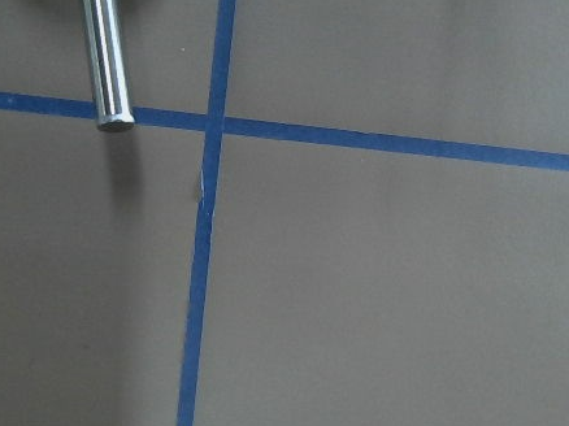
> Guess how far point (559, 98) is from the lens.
Approximately 14.8 inches.
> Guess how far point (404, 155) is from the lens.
Approximately 14.5 inches.
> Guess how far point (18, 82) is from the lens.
Approximately 13.9 inches.
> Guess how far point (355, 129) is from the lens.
Approximately 14.4 inches.
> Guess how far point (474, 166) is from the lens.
Approximately 14.6 inches.
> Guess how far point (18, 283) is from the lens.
Approximately 13.7 inches.
